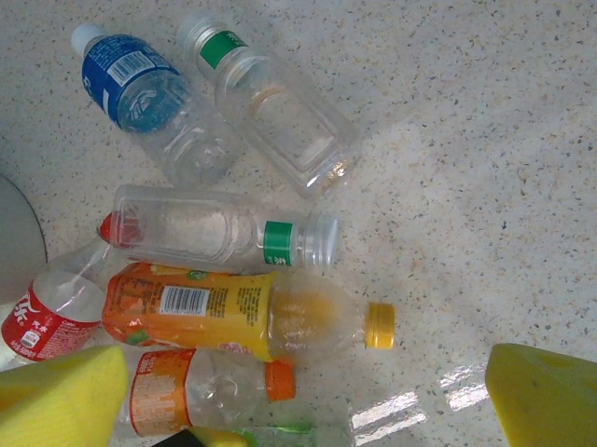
**Checking: how far is the yellow cap at (381,326) from my camera right now?
A. 153 millimeters
B. 237 millimeters**
B

**The orange cap at (280,381) is how far from the camera?
A. 259 millimeters
B. 148 millimeters
C. 85 millimeters**
A

**Does the spot at (70,311) sit beyond the 100 millimeters mark from the camera?
A. Yes
B. No**
A

**Less than 500 millimeters between the lens and the spot at (315,414)?
A. No
B. Yes**
B

**Please compare the spot at (133,101) and the spot at (104,294) and say which is nearer to the camera.
A. the spot at (104,294)
B. the spot at (133,101)**
B

